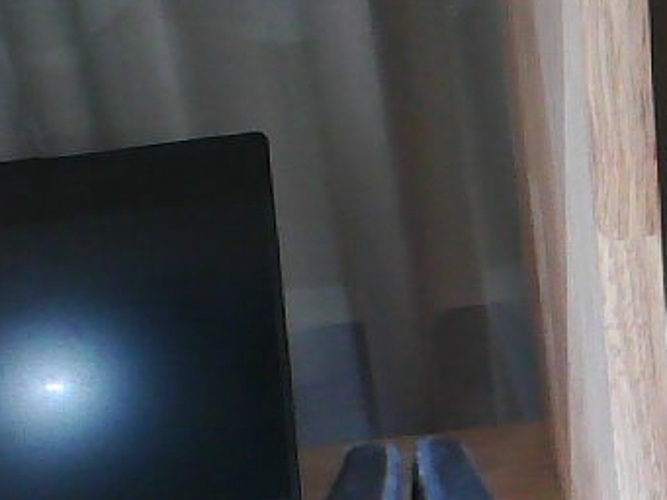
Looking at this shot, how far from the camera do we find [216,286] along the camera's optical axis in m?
0.531

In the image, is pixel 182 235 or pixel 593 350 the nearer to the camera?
pixel 593 350

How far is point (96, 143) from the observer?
0.668 meters

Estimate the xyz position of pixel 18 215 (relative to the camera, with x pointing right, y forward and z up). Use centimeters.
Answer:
(-17.3, 55.1, 1.9)

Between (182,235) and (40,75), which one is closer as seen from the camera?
(182,235)

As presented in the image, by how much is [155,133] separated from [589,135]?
44.4 cm

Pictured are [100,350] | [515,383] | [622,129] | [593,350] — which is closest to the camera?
[622,129]

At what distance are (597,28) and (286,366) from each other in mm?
309

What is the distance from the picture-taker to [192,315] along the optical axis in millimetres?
530

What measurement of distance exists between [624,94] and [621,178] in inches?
0.90

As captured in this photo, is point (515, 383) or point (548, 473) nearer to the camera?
point (548, 473)

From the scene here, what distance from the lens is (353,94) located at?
66.2cm

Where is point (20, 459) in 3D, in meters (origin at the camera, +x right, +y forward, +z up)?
(-0.167, 0.532, -0.113)

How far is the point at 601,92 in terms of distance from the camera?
0.846 ft

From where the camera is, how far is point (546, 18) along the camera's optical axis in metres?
0.330

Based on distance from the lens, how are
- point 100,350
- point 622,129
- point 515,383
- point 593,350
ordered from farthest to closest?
point 515,383, point 100,350, point 593,350, point 622,129

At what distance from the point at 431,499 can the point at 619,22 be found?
18.8cm

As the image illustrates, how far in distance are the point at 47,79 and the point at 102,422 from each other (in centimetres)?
25.7

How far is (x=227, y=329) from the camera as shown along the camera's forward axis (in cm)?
52.6

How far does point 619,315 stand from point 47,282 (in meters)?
0.362

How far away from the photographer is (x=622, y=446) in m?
0.285

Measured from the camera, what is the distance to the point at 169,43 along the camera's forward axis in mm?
680

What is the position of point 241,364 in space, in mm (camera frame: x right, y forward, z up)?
(-49, 522, -62)
